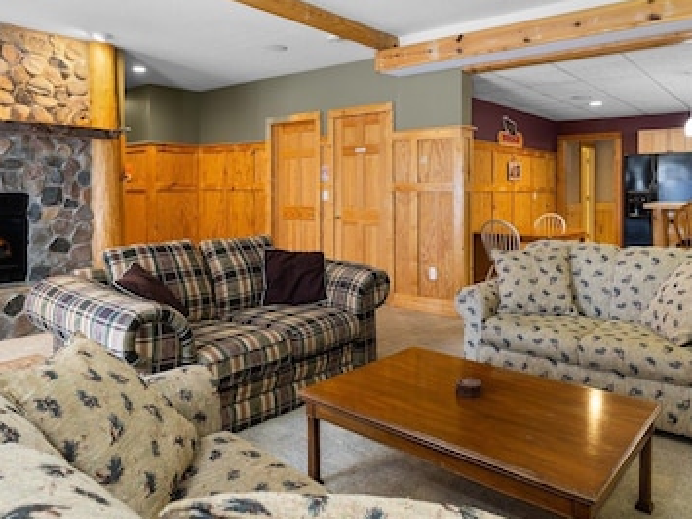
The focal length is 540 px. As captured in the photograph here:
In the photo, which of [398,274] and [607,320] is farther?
[398,274]

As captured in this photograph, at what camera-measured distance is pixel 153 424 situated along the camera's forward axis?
4.90ft

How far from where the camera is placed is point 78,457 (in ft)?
4.18

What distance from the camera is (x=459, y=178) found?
504 cm

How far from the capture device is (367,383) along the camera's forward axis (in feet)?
7.75

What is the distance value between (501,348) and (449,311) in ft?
7.01

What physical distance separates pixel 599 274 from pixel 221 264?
2.37 metres

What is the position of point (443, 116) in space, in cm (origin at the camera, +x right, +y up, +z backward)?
(96, 141, -512)

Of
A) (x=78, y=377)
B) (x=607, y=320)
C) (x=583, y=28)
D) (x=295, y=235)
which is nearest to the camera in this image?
(x=78, y=377)

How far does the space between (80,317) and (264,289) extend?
1.23 meters

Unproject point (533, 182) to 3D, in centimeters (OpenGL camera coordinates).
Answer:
(289, 119, -802)

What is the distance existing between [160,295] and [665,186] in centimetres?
725

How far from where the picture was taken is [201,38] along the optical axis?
500 centimetres

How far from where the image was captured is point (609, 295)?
3.23 meters

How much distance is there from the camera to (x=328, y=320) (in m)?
3.24

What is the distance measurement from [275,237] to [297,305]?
3490 millimetres

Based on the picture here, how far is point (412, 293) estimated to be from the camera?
220 inches

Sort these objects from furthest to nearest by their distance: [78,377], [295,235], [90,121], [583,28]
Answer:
[295,235] > [90,121] > [583,28] > [78,377]

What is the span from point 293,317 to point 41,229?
310 cm

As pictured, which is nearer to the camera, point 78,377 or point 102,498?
point 102,498

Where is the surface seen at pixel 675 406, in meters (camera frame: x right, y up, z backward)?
(1.58, -0.70, -2.54)

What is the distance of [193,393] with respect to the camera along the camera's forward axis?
1.82m

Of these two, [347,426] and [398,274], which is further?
[398,274]
